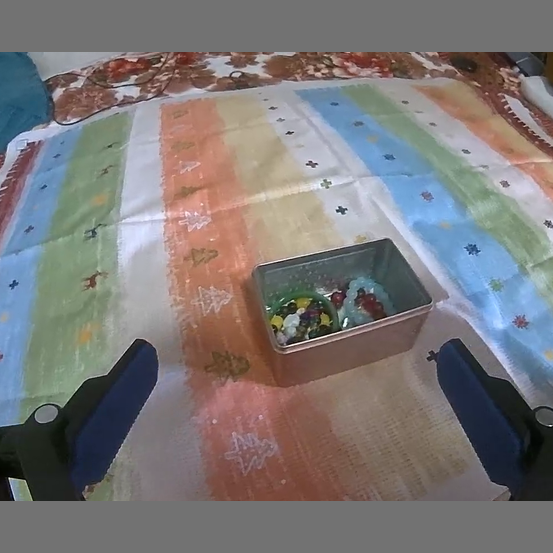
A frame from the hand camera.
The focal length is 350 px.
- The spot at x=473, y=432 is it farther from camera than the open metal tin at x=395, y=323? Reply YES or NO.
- NO
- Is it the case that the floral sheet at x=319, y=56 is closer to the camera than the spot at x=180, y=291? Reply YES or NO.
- NO
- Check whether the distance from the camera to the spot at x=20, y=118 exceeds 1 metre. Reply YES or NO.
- NO
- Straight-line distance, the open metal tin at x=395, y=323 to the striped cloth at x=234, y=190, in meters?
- around 0.311 metres
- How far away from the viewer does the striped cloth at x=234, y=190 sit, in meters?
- around 0.485 metres
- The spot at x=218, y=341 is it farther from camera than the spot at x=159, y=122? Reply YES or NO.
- NO
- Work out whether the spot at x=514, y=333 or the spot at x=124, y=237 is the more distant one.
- the spot at x=124, y=237
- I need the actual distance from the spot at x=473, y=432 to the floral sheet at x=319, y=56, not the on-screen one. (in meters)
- around 1.021 metres
